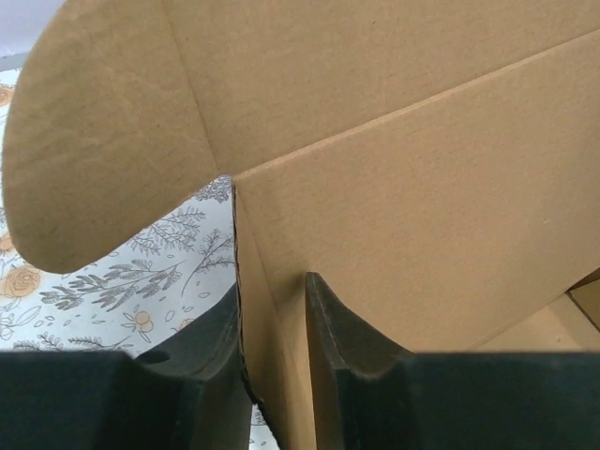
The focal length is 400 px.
Q: The point at (323, 208) from the point at (532, 328), distance? Give it in meters.
A: 0.308 m
Q: How far is the point at (202, 277) from where the picture was taken? Give it in meters.
A: 0.329 m
Q: How far back from the lens is the point at (323, 208)? Give it in meters.
A: 0.146 m
Q: What is the distance between the point at (292, 189) and the point at (109, 200), measured point to point? Give it in meters.
A: 0.056 m
Q: Looking at this photo, what's the depth of the point at (109, 200)? Give it in meters.
A: 0.112 m
Q: Where along the depth axis is the point at (217, 75), counting from the camera? Give it in meters.
A: 0.106 m
Q: how far the point at (202, 277) from the point at (217, 75)
Give it in meters.
A: 0.245 m
